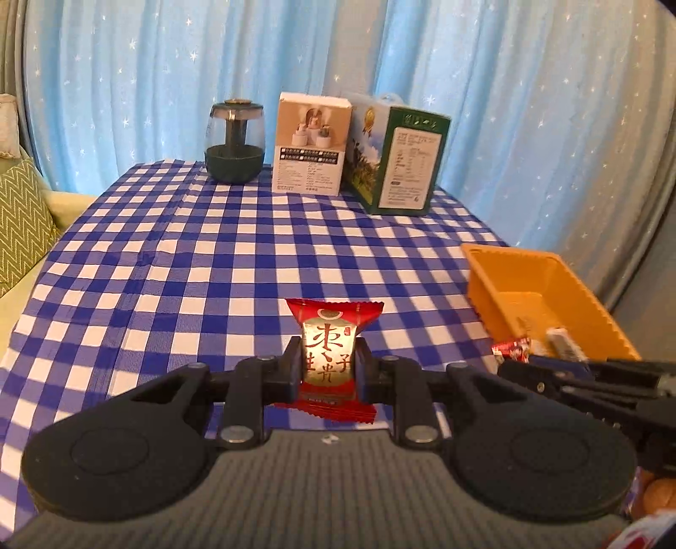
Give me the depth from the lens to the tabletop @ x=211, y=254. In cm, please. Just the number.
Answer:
40.0
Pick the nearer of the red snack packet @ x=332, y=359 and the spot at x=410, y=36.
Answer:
red snack packet @ x=332, y=359
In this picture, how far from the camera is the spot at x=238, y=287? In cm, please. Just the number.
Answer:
36.1
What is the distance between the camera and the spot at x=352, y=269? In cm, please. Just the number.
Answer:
42.2
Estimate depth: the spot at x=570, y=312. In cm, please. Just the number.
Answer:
37.1
